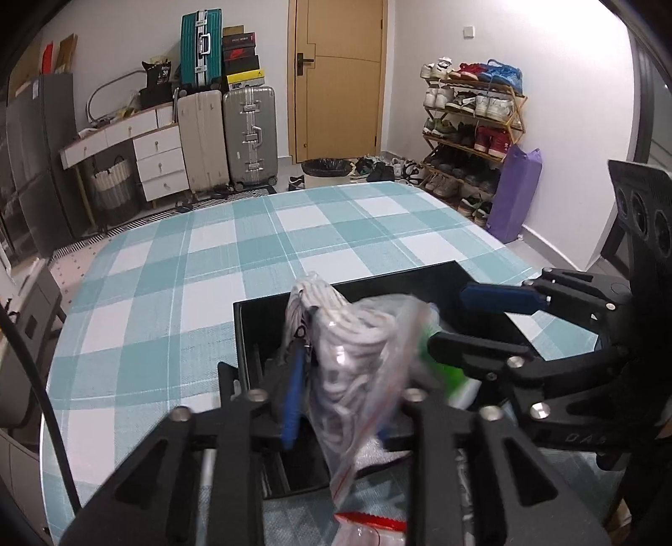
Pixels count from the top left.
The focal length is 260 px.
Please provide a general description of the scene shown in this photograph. A black robotic gripper is positioned over a table covered with a checked cloth, where a clear plastic bag containing a white cable is seen at an open black container. In the background, there are suitcases, a white chest of drawers, a wooden door and a rack filled with shoes. A tall purple object stands beside the rack.
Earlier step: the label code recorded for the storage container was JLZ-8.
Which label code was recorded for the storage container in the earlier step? The recorded label code was JLZ-8.
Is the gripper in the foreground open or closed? It appears partly open
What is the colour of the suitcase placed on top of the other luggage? Teal green
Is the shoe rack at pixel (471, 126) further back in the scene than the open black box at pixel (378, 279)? Yes.
